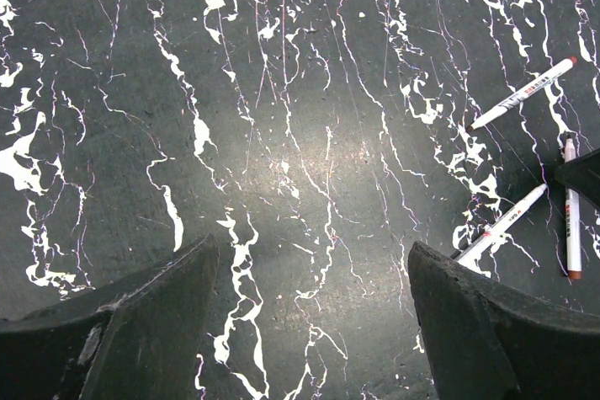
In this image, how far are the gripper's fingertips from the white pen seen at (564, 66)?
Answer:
My estimate: 32.8 centimeters.
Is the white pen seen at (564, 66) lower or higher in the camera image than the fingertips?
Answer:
In the camera image, the white pen seen at (564, 66) appears higher than the fingertips.
